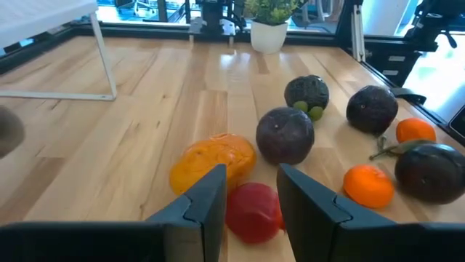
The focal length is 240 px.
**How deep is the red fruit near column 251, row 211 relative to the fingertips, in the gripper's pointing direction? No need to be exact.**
Around 5 cm forward.

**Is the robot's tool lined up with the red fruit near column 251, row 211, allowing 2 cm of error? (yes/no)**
no

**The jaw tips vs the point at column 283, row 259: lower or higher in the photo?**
The jaw tips are higher in the photo.

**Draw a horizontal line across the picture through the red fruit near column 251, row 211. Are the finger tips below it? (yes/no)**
No.

